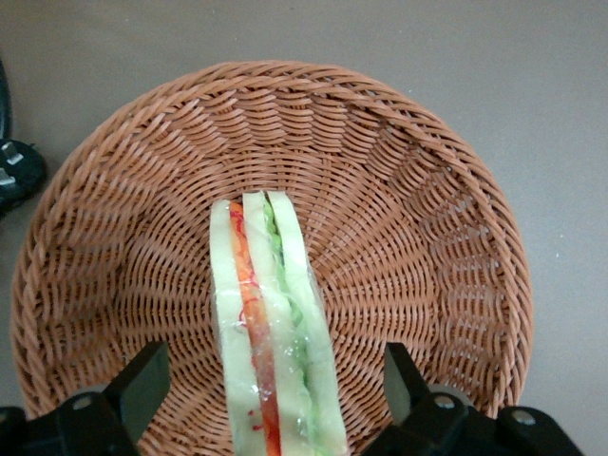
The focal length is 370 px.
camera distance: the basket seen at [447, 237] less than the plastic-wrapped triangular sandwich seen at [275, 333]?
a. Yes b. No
b. No
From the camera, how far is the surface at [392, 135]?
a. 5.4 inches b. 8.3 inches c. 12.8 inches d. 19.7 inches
b. 8.3 inches
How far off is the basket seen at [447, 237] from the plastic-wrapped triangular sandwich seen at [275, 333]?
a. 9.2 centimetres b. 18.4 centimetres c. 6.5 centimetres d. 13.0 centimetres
d. 13.0 centimetres
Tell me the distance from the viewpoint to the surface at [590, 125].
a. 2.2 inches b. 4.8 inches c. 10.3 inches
c. 10.3 inches
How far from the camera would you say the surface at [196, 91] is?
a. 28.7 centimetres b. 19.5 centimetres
b. 19.5 centimetres
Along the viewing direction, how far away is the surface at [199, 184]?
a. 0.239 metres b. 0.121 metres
a. 0.239 metres
